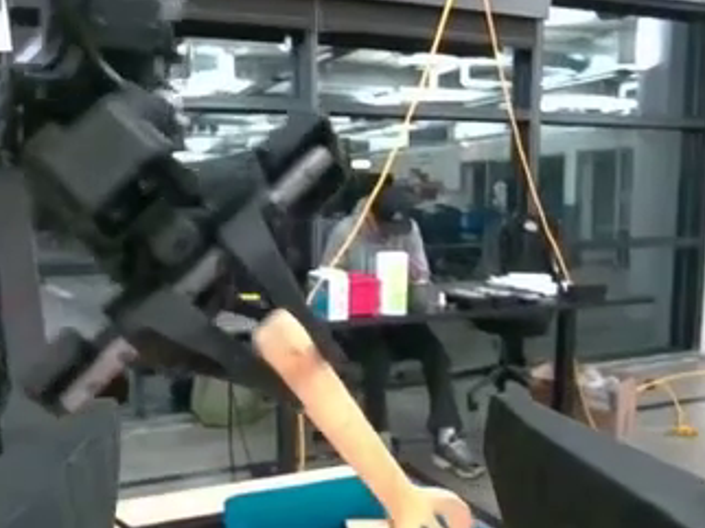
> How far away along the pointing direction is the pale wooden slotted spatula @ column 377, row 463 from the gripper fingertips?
The pale wooden slotted spatula @ column 377, row 463: 14.0 cm.
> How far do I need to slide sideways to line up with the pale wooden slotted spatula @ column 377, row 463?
For the pale wooden slotted spatula @ column 377, row 463: 3.9 cm right.
